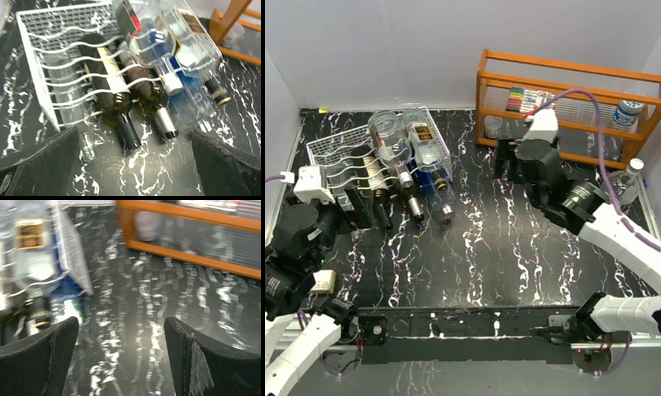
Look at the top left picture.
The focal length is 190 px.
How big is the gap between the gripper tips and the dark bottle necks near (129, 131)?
25 cm.
